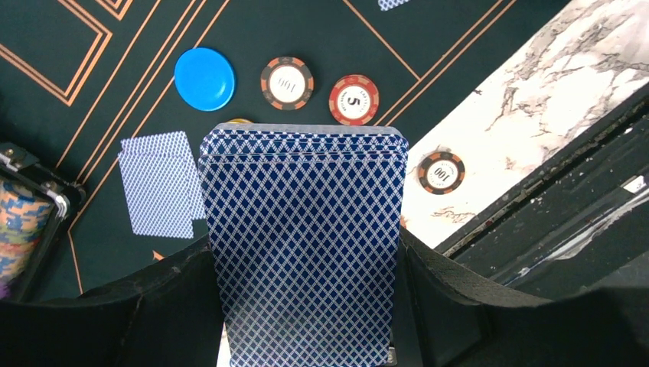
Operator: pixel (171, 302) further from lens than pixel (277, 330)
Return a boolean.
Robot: False
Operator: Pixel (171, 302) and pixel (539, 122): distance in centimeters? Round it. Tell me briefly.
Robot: Around 31 centimeters, point to point.
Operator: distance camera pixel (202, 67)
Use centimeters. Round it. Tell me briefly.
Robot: Roughly 27 centimeters from the viewpoint.
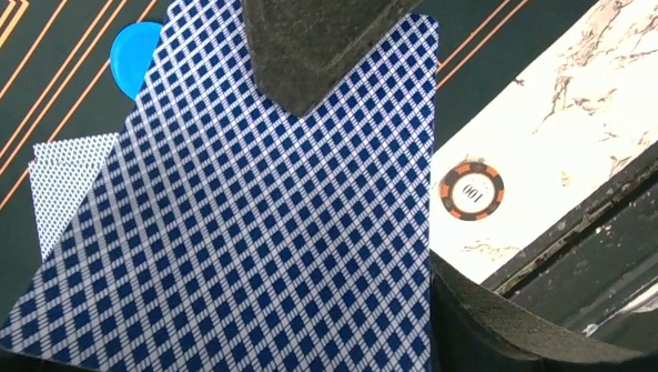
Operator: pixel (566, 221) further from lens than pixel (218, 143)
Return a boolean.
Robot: True
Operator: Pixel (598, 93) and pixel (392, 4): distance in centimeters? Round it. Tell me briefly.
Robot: Around 27 centimeters, point to point.
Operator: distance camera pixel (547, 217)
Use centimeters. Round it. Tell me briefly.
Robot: Roughly 33 centimeters from the viewpoint.
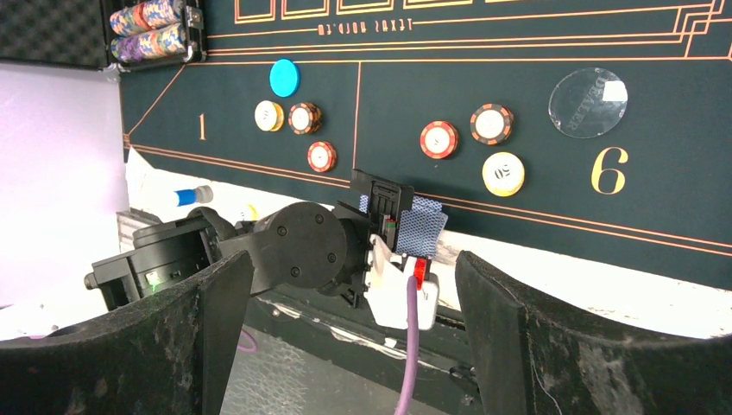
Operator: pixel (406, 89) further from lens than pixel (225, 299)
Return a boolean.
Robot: True
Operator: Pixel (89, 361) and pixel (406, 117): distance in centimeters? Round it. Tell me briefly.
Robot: Around 41 centimeters, point to point.
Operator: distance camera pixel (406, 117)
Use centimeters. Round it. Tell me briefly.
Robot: Roughly 44 centimeters from the viewpoint.
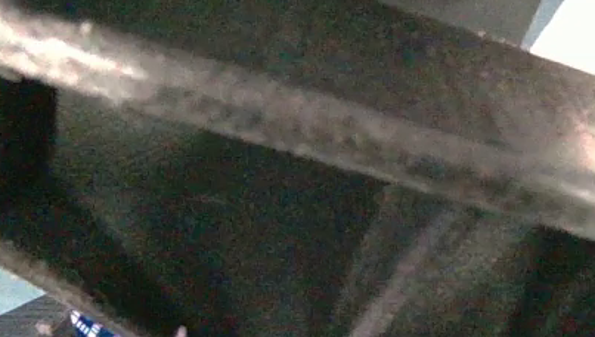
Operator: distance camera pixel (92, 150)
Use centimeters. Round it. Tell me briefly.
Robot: Roughly 6 centimeters from the viewpoint.
